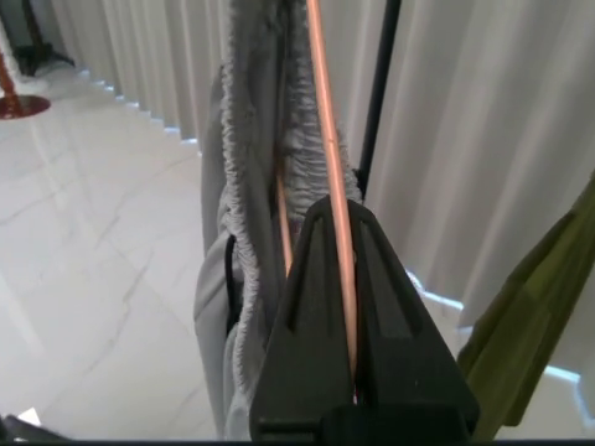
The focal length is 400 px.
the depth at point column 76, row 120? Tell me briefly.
Along the camera's viewing axis, point column 76, row 120 is 2.57 m out.
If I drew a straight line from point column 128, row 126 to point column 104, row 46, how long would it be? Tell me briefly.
As the crow flies, point column 128, row 126 to point column 104, row 46 is 0.72 m.
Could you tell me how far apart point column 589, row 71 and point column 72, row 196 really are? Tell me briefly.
The distance of point column 589, row 71 from point column 72, row 196 is about 2.04 m.
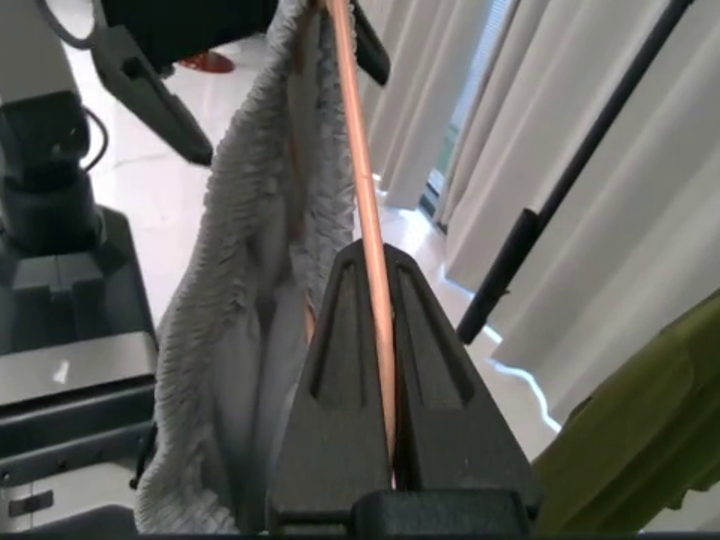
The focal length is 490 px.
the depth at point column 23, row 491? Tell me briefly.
Along the camera's viewing axis, point column 23, row 491 is 0.33 m out.
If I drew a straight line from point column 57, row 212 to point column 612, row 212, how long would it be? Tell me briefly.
As the crow flies, point column 57, row 212 to point column 612, row 212 is 1.31 m.
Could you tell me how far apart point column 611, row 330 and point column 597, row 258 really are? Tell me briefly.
The distance of point column 611, row 330 from point column 597, row 258 is about 0.20 m.
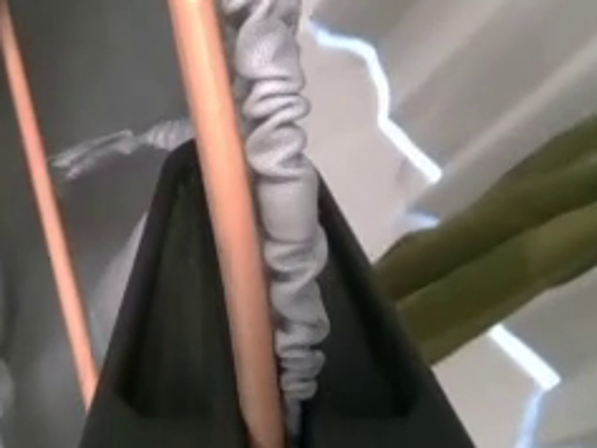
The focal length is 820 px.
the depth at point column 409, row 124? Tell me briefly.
Along the camera's viewing axis, point column 409, row 124 is 1.55 m out.
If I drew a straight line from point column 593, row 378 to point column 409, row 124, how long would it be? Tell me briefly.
As the crow flies, point column 593, row 378 to point column 409, row 124 is 0.53 m.
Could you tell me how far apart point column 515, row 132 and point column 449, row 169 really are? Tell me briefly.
The distance of point column 515, row 132 from point column 449, row 169 is about 0.19 m.
